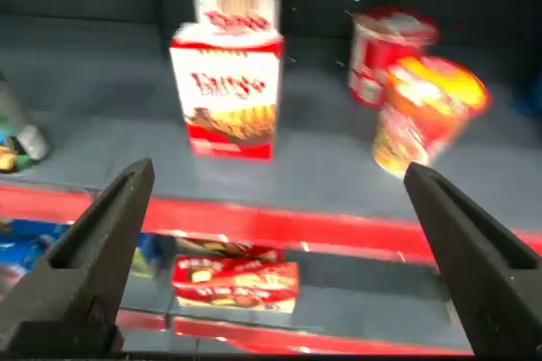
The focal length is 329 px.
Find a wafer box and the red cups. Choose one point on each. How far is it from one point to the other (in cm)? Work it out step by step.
Wafer box: pixel (228, 85), depth ≈ 32.8 cm
Red cups: pixel (426, 106), depth ≈ 30.2 cm
Offset across the image ≈ 18.7 cm
Depth offset = 32.8 - 30.2 = 2.6 cm
Distance = √(offset across the image² + depth offset²) = √(18.7² + 2.6²) = 18.9 cm
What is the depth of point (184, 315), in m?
0.680
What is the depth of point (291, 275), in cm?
62.9
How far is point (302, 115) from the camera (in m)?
0.457
